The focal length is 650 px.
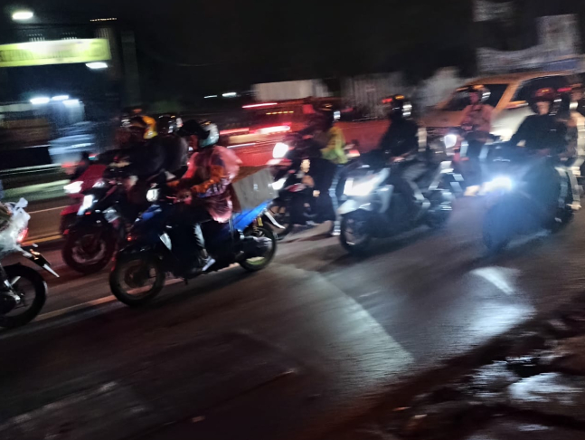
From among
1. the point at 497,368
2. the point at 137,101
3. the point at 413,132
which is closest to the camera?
the point at 497,368

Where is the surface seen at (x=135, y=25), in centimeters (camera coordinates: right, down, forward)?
(-632, -780, 2624)

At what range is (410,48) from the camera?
74.0 ft

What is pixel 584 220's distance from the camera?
8.67 meters

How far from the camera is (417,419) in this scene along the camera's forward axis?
4.06 m

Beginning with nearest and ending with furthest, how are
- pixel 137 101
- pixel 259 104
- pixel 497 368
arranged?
pixel 497 368
pixel 259 104
pixel 137 101

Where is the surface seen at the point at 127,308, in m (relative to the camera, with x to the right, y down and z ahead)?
(-1.71, 0.91, 6.83)

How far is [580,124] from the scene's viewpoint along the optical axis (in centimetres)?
922

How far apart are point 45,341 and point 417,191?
190 inches

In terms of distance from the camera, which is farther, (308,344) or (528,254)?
(528,254)

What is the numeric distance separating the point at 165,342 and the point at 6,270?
194 centimetres

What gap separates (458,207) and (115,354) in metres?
6.55

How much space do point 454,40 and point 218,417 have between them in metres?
21.1

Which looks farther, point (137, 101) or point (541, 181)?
point (137, 101)

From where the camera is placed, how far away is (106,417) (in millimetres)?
4464

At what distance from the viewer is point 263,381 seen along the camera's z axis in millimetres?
4779

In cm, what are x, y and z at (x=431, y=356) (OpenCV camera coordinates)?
(105, 102, 492)

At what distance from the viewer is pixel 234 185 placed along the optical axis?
6988mm

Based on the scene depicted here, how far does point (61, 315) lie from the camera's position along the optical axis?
679 cm

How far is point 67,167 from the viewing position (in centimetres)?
982

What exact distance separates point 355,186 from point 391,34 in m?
13.5

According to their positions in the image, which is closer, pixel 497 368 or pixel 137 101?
pixel 497 368

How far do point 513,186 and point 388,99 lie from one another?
233 centimetres
